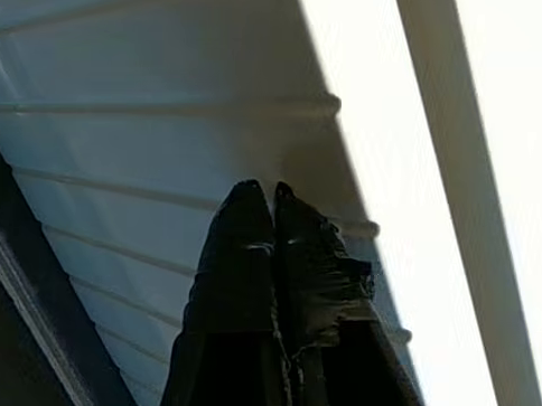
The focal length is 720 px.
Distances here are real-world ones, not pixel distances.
**Question:** Kindly provide the distance between the spot at (329, 117) and the spot at (327, 36). Tell me briefly.
**Answer:** Roughly 1.3 cm in a straight line.

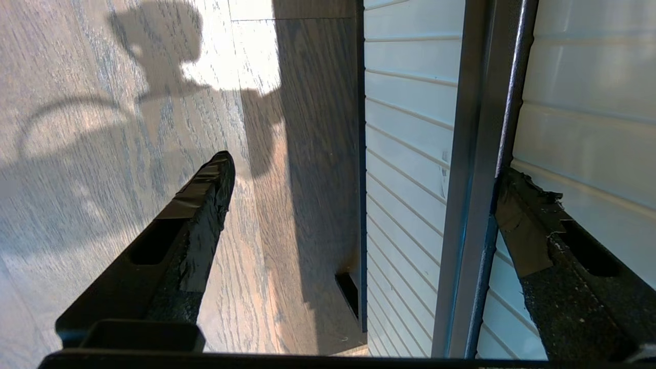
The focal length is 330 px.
**Question:** Kindly provide the distance between the spot at (29, 179) and the handle bar at (477, 205). Tell me briefly.
**Answer:** Roughly 39.4 cm in a straight line.

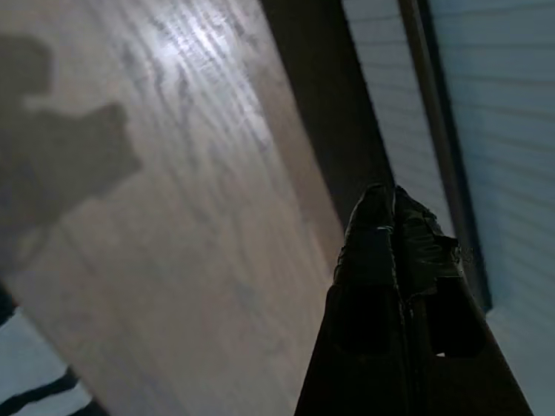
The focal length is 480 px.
**Question:** Kindly provide the distance between the spot at (274, 198) and the spot at (433, 174). Tell me briefly.
**Answer:** Roughly 24.4 cm in a straight line.

